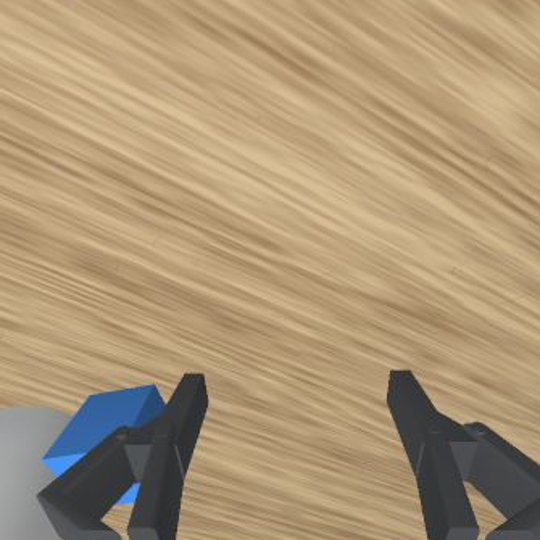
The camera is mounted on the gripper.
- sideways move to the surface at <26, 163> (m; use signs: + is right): -0.105
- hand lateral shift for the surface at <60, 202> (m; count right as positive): -0.097
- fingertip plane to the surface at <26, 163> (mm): 14
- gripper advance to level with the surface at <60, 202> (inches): 0.6
